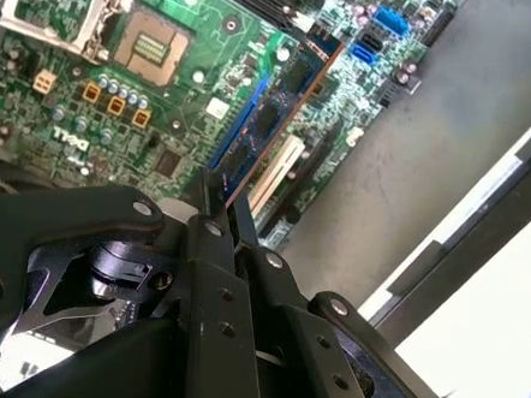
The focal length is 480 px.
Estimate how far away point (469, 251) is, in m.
0.201
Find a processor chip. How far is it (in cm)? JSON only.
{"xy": [154, 46], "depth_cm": 30.7}
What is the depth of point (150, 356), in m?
0.079
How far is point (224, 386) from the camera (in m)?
0.070
